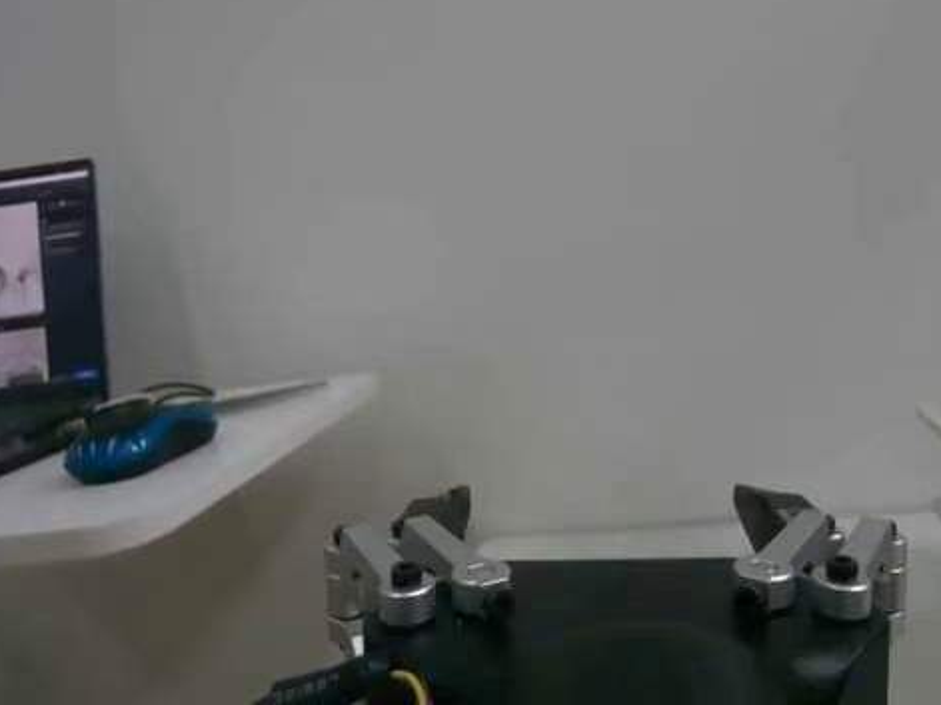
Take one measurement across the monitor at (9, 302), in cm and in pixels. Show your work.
Physical size ~ 23.0 cm
Edge pixels: (2, 173), (16, 402)
Apparent size = sqrt((16 - 2)**2 + (402 - 173)**2) = 229 px
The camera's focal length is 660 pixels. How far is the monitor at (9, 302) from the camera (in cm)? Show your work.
Distance from the camera = focal length * physical size / apparent size = 660 * 23.0 / 229 = 66.3 cm
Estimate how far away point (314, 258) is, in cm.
71.0
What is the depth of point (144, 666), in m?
0.831
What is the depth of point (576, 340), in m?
0.684
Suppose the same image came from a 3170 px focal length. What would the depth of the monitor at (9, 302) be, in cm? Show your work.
Distance from the camera = focal length * physical size / apparent size = 3170 * 23.0 / 229 = 318.4 cm
